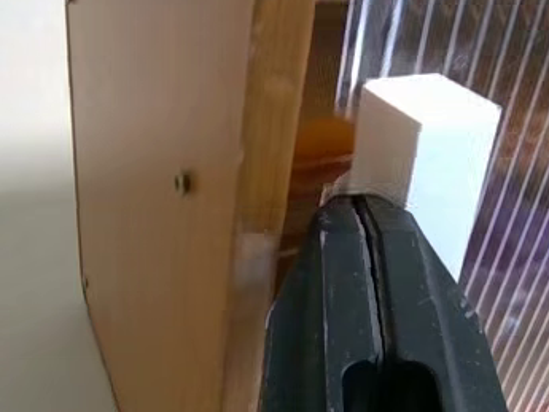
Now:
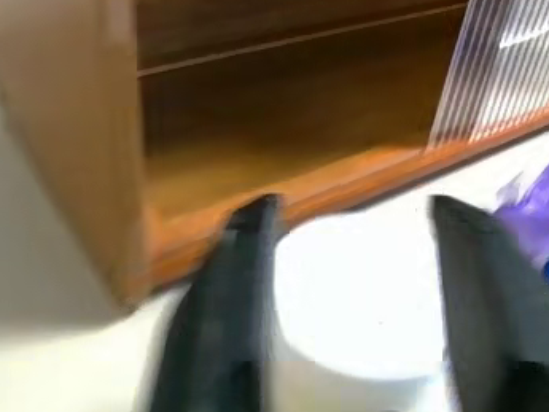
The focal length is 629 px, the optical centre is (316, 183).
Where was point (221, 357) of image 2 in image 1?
on the gripper
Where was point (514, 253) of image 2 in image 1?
on the gripper
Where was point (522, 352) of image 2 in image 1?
on the gripper
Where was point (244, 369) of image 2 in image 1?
on the gripper
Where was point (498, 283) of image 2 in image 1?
on the gripper
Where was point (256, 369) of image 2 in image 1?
on the gripper
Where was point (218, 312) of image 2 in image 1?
on the gripper
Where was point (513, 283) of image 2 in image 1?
on the gripper
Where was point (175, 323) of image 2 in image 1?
on the gripper
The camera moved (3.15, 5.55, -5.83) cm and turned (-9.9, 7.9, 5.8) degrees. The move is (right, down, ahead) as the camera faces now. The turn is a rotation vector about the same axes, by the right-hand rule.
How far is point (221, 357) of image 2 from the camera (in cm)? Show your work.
In image 1: it moves with the camera, so can't triangulate
Estimated depth ≈ 7.0 cm
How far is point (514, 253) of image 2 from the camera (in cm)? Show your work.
In image 1: it moves with the camera, so can't triangulate
Estimated depth ≈ 8.9 cm
